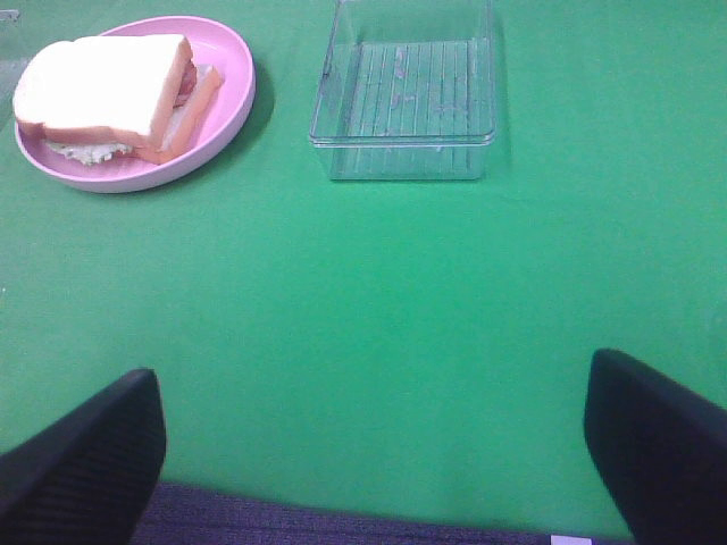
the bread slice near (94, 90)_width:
0.138 meters
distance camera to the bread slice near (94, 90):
0.475 meters
